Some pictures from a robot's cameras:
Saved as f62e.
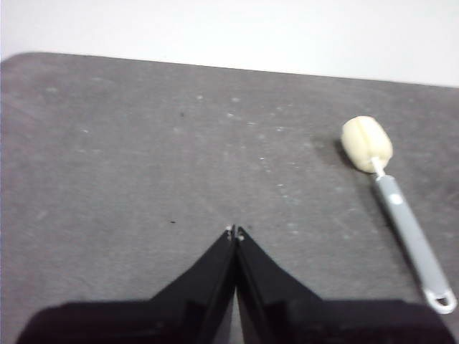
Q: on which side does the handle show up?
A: right
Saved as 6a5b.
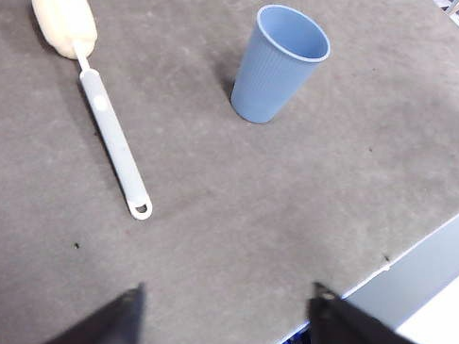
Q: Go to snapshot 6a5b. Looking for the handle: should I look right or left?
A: left
